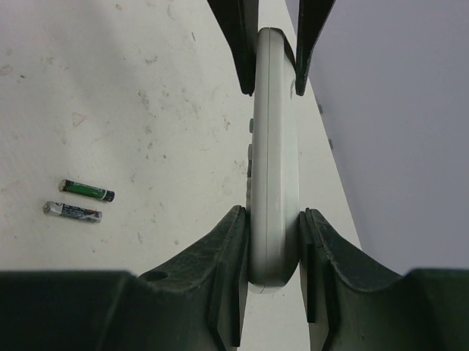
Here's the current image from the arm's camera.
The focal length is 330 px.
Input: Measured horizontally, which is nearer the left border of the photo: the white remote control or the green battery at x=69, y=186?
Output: The green battery.
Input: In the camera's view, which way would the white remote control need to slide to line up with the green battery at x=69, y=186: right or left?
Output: Left.
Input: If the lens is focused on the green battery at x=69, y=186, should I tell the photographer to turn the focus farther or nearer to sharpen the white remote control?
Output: Nearer.
